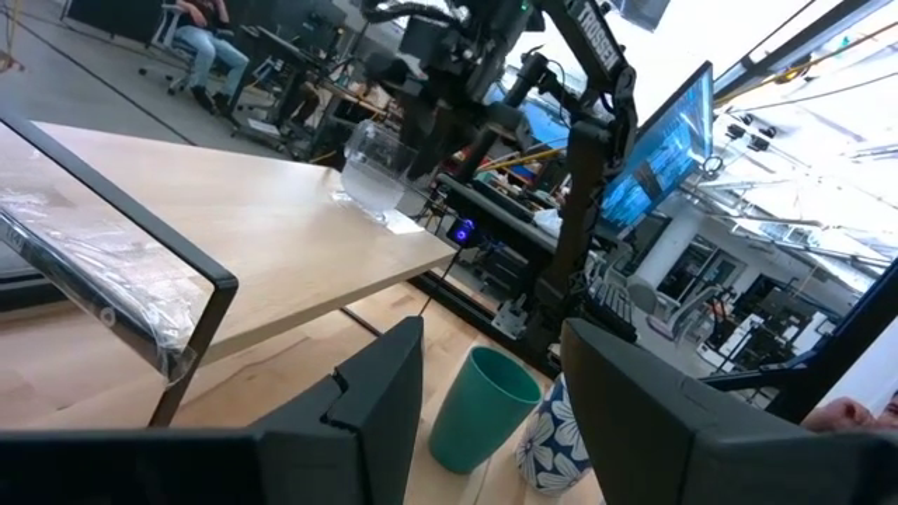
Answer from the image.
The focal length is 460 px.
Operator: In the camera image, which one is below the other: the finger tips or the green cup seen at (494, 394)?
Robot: the green cup seen at (494, 394)
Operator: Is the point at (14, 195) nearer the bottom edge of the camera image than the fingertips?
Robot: no
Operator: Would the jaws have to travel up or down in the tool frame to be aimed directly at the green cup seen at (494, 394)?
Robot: down
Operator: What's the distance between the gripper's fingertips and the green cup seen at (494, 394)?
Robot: roughly 310 mm
